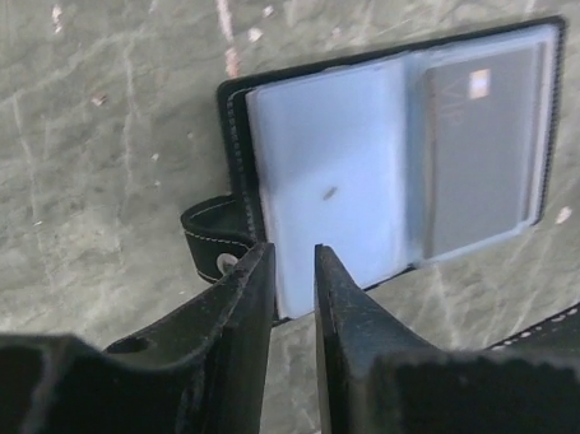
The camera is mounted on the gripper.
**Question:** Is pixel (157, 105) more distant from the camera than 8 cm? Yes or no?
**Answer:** yes

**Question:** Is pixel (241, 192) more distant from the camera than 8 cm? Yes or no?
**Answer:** yes

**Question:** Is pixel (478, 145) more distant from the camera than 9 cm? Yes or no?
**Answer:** yes

